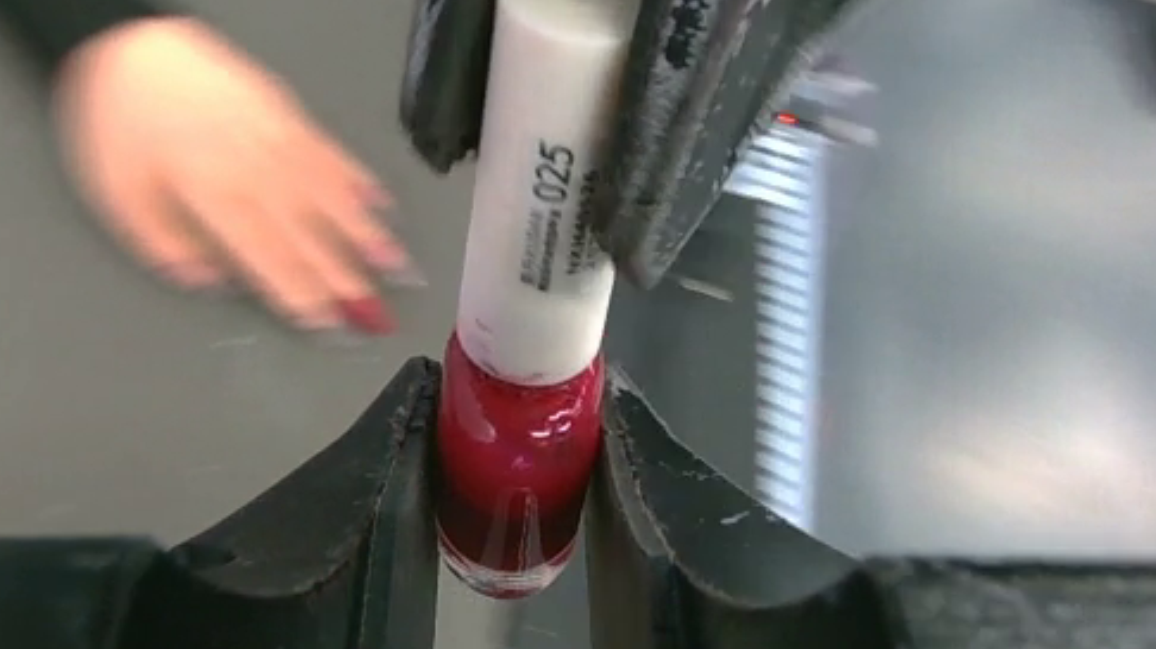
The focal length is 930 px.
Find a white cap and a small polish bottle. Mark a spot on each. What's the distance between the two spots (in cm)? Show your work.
White cap: at (533, 298), depth ≈ 9.2 cm
Small polish bottle: at (524, 369), depth ≈ 9.9 cm
Offset across the image ≈ 0.8 cm
Depth offset = 9.9 - 9.2 = 0.7 cm
Straight-line distance = sqrt(offset across the image^2 + depth offset^2) = sqrt(0.8^2 + 0.7^2) = 1.1 cm
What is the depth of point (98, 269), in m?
0.40
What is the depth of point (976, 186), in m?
0.51
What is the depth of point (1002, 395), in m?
0.46
